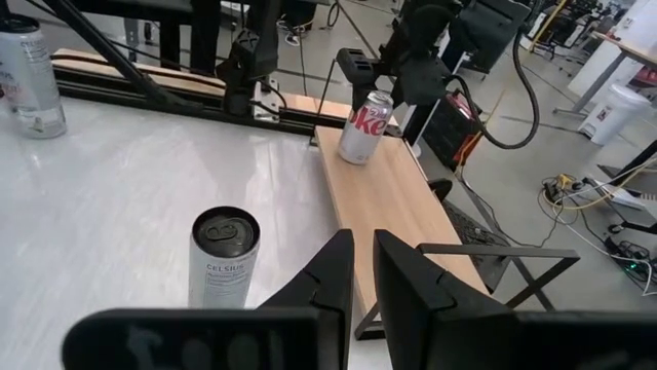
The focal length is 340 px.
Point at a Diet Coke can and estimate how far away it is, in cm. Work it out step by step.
Pixel: (368, 119)
Opposite edges: (348, 160), (382, 91)
Span in the image = √((382 − 348)² + (160 − 91)²) = 77 px
Physical span ≈ 13.1 cm
Distance from the camera = focal length × physical span ÷ span in the image = 340 × 13.1 ÷ 77 = 57.8 cm
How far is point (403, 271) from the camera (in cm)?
7.6
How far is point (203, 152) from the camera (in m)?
0.578
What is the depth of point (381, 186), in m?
0.583
